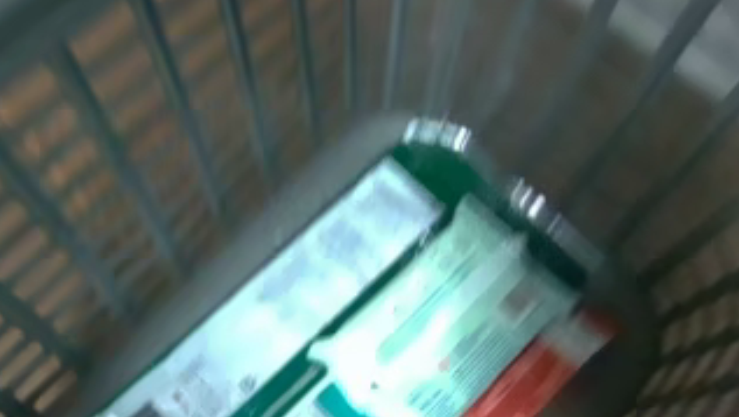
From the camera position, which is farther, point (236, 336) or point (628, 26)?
point (236, 336)

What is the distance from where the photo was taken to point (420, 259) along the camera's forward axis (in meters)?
0.431

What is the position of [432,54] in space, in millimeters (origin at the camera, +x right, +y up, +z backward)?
(35, 87, -437)

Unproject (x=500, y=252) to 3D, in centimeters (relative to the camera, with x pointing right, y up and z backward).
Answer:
(7.4, -2.6, -43.5)

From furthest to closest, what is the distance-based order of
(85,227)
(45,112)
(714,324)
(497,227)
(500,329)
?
(497,227) > (500,329) > (714,324) > (85,227) > (45,112)

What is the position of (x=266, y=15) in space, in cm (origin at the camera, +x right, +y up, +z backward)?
(-4.5, 8.5, -33.5)

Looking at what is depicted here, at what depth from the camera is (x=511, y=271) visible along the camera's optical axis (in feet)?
1.410

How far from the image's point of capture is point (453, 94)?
0.456m

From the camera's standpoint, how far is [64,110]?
274 millimetres

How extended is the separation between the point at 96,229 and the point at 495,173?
0.238m

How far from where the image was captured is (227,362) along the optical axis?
1.339ft

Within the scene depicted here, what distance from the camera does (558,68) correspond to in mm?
384

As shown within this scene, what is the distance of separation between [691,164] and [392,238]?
164mm

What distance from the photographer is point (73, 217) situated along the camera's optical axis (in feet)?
1.040

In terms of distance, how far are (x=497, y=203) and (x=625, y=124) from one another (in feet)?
0.324

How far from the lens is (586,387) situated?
16.20 inches

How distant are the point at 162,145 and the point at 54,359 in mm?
129

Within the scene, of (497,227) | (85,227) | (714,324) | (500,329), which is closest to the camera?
(85,227)

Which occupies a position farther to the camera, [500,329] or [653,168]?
[500,329]

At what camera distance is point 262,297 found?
42.5 cm

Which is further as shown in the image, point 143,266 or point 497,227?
point 497,227
